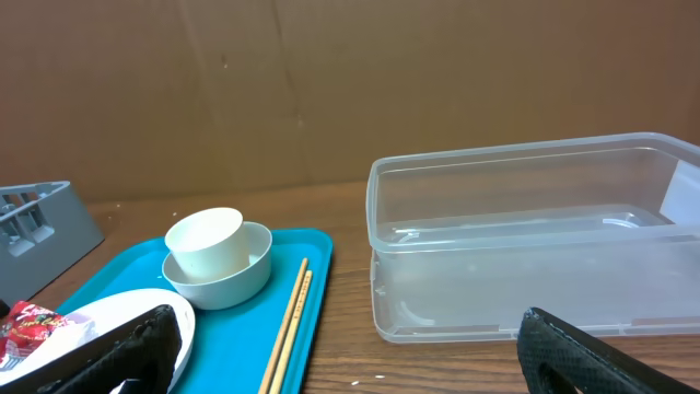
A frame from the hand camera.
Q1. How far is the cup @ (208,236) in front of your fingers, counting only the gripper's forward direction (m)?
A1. 0.244 metres.

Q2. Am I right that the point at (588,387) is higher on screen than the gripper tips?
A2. No.

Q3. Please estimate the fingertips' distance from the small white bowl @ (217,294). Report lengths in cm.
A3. 30.6 centimetres.

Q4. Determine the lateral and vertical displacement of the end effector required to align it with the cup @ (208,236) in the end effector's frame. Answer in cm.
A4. 14.6 centimetres left and 12.1 centimetres down.

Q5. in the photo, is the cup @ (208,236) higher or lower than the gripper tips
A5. Higher.

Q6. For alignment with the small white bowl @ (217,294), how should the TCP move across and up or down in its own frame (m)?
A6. 0.134 metres left and 0.172 metres down.

